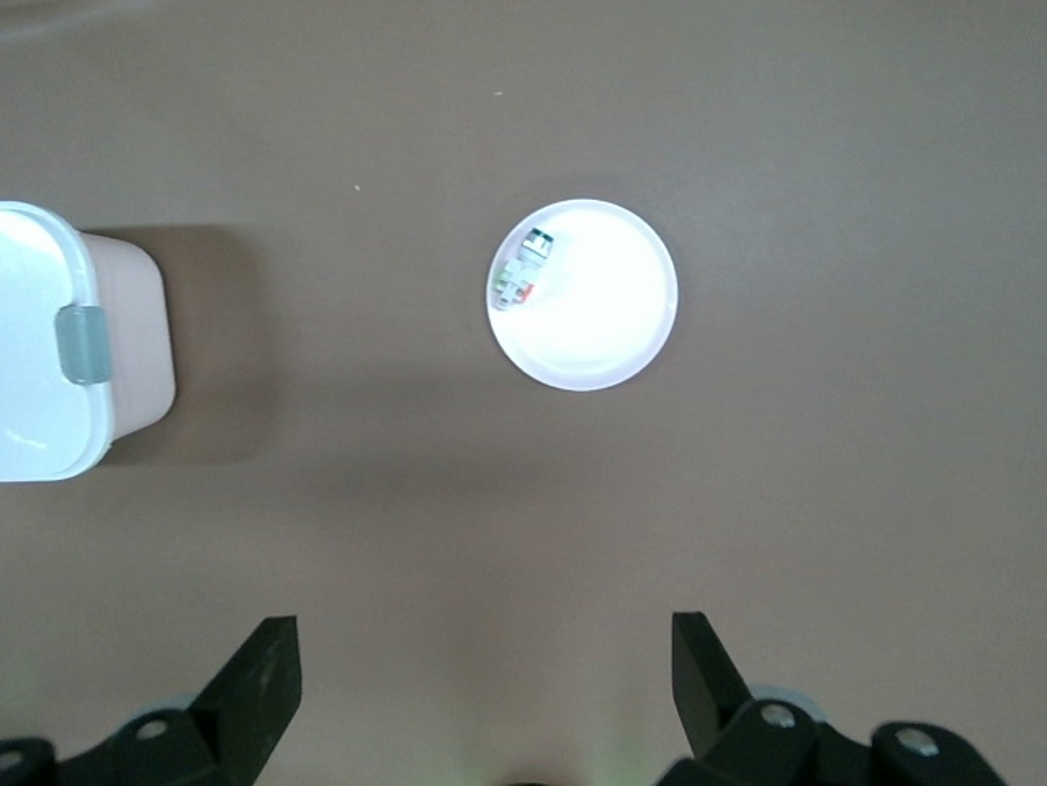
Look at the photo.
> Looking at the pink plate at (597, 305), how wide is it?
Just about 18.7 cm.
